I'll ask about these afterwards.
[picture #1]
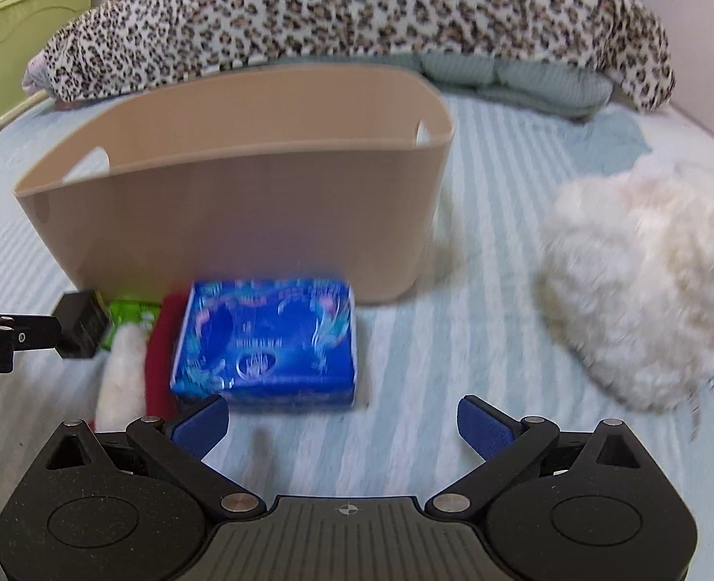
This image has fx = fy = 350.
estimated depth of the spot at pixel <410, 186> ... 17.0 cm
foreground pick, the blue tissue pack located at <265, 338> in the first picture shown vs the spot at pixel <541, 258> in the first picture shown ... the blue tissue pack located at <265, 338> in the first picture shown
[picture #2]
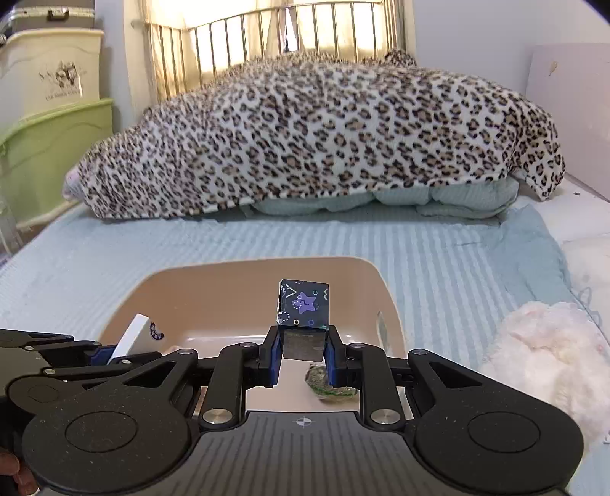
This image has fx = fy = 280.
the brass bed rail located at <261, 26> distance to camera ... 138.7 cm
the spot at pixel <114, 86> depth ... 108.4 cm
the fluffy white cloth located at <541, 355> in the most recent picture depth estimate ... 19.9 cm
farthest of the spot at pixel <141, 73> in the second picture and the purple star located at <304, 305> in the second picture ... the spot at pixel <141, 73> in the second picture
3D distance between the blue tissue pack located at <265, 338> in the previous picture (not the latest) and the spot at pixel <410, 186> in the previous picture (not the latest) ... 10.5 cm
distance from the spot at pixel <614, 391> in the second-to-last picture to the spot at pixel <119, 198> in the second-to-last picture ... 32.7 cm
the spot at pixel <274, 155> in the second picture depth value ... 59.2 cm
